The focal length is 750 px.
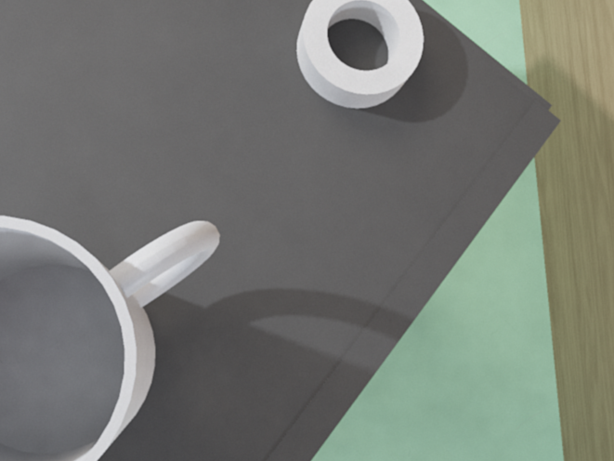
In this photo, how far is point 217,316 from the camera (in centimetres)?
31.1

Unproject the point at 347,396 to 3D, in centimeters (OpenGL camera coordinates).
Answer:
(1.7, -6.9, -31.4)

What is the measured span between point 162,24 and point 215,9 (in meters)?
0.024

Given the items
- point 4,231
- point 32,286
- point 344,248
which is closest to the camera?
point 4,231

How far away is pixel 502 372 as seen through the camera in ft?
2.246

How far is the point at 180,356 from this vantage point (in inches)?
12.07

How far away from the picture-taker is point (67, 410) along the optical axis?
0.293m

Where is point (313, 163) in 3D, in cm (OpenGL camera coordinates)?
(0.3, 2.9, -32.7)

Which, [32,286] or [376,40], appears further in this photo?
[376,40]

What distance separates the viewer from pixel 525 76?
0.733m

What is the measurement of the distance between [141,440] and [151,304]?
0.054 meters

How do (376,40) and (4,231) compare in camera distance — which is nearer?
(4,231)

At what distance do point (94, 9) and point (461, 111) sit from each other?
0.551 feet

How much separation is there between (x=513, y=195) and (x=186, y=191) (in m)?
0.466

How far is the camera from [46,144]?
31.1 cm

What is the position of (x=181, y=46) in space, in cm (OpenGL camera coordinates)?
(-5.5, 8.0, -32.6)

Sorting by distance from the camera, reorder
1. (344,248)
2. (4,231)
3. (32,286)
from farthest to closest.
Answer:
1. (344,248)
2. (32,286)
3. (4,231)

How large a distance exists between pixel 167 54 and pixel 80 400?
0.149 metres

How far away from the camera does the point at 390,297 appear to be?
12.70 inches

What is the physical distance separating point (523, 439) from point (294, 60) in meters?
0.479

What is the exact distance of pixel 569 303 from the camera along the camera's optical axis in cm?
66.1

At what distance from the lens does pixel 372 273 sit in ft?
1.062
